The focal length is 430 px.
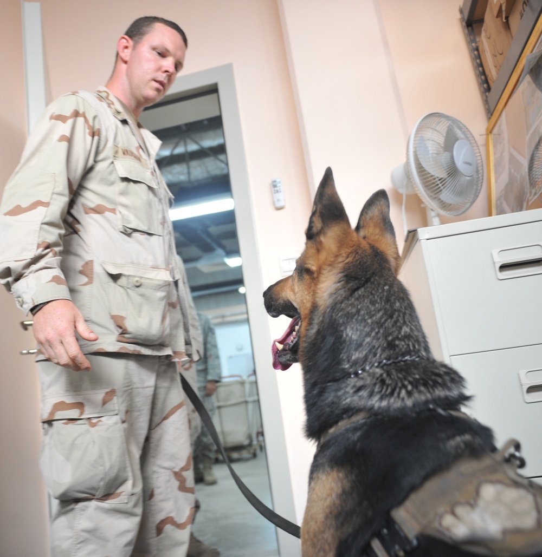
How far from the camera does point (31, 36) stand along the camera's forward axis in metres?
1.66

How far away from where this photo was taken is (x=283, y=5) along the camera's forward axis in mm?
2434

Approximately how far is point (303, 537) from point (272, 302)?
65 cm

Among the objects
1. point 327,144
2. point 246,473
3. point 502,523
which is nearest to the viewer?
point 502,523

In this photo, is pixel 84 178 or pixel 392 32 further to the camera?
pixel 392 32

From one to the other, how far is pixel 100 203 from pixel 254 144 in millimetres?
1484

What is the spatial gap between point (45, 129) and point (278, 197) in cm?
142

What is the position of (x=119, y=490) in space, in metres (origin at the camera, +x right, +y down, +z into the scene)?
(-0.37, 0.52, 1.07)

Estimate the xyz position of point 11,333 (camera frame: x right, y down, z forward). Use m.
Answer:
(-1.25, 0.26, 2.09)

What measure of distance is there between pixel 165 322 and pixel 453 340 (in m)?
0.87

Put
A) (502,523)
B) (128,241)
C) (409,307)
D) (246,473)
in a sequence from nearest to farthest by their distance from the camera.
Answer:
(502,523) → (409,307) → (128,241) → (246,473)

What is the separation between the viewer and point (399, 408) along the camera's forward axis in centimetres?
80

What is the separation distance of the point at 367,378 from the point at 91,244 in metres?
0.81

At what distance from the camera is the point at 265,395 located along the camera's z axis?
223cm

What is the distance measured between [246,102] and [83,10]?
54.4 inches

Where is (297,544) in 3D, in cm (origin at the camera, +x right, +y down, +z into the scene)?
(13, 126, 205)

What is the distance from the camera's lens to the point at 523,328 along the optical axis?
132 cm

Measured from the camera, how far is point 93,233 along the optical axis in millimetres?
1200

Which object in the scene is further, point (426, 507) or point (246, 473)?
point (246, 473)

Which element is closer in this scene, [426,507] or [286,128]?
[426,507]

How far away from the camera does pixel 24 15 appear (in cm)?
166

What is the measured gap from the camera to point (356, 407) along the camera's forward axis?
2.79ft

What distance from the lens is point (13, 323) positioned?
6.97ft
